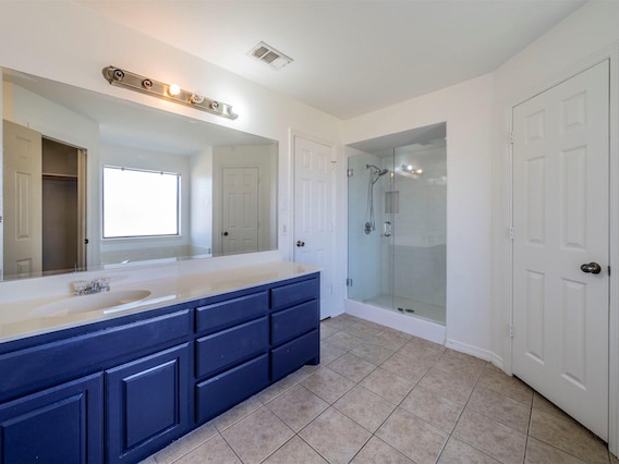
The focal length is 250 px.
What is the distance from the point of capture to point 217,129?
222 centimetres

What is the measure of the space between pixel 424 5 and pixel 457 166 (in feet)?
4.46

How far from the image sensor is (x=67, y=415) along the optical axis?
1.12m

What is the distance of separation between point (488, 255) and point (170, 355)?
8.29ft

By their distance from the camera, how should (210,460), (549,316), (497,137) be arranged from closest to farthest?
(210,460) → (549,316) → (497,137)

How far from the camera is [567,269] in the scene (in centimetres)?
154

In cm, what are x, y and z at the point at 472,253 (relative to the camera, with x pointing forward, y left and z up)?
(230, -154, -20)

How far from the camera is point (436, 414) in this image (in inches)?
63.1

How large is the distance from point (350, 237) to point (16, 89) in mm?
3081

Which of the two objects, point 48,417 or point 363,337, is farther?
point 363,337

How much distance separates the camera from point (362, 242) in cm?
360

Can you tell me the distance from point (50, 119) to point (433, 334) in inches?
137

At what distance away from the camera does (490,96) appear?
2157mm

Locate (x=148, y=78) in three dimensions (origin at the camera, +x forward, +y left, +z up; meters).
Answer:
(1.83, 1.11, 1.07)

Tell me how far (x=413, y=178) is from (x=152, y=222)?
308 centimetres

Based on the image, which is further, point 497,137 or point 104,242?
point 497,137

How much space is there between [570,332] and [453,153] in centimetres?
168

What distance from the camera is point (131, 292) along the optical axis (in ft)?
5.48

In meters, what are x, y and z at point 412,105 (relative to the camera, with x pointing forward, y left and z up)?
(2.67, -1.12, 1.37)

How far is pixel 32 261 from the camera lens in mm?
1529

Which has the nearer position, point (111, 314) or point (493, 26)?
point (111, 314)

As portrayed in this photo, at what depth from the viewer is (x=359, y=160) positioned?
3.51 m

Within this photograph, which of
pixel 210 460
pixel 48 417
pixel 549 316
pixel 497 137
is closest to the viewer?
pixel 48 417
